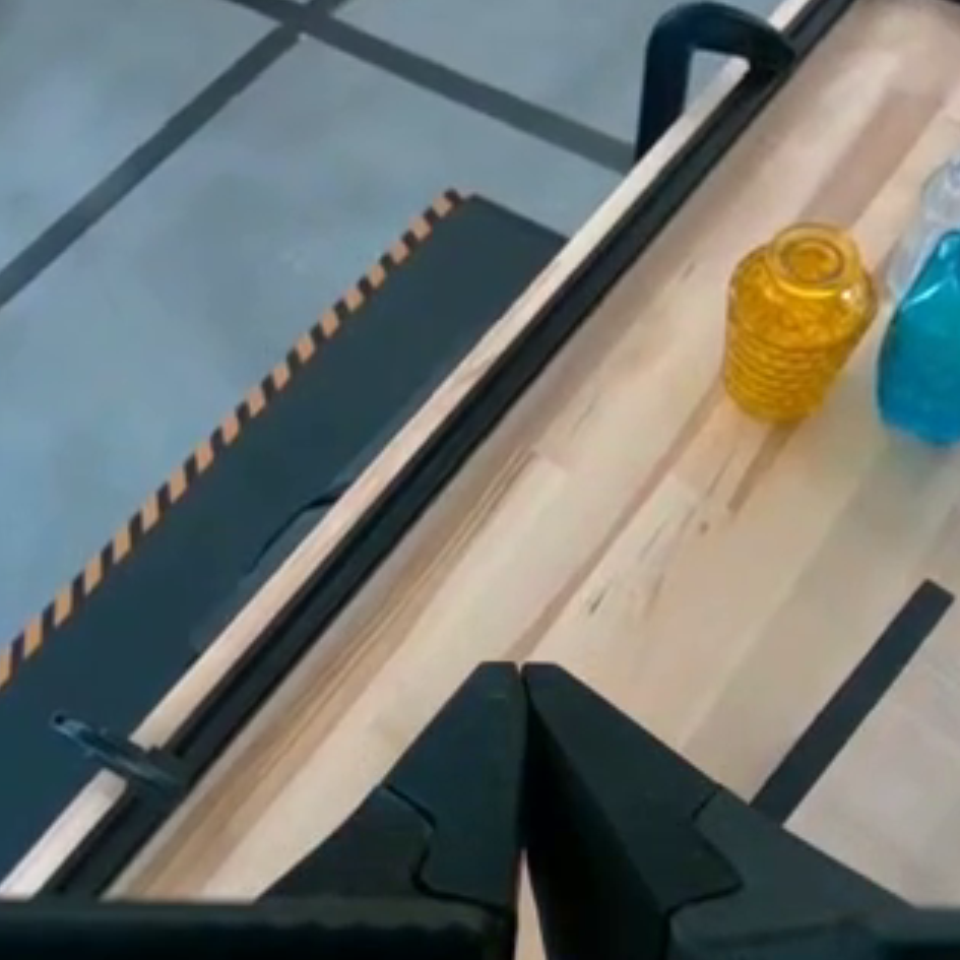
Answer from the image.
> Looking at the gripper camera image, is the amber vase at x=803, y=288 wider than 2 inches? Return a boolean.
true
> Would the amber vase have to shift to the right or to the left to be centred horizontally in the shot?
left
